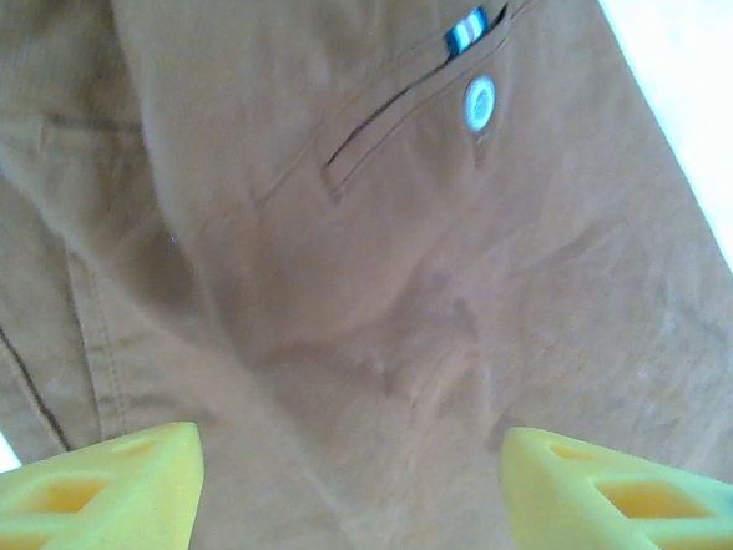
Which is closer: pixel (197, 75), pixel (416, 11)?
pixel (197, 75)
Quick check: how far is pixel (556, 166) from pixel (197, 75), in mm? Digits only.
159
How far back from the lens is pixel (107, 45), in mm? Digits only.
159
